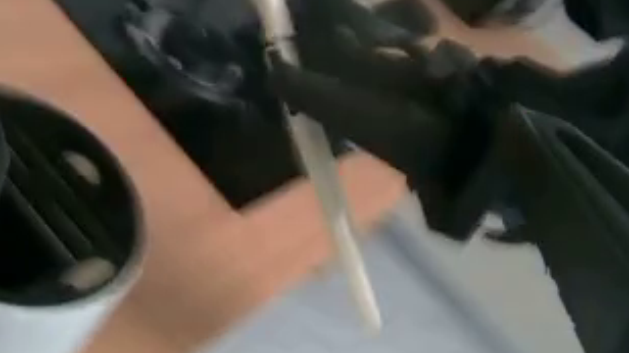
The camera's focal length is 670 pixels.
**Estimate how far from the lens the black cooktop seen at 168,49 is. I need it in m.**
0.879 m

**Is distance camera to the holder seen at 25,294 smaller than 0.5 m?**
yep

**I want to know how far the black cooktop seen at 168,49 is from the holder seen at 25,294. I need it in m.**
0.662 m

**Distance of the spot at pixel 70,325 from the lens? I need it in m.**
0.285 m

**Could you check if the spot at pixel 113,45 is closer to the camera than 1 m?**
yep

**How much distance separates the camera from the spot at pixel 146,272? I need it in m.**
0.593 m

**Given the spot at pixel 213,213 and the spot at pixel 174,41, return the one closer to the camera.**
the spot at pixel 213,213

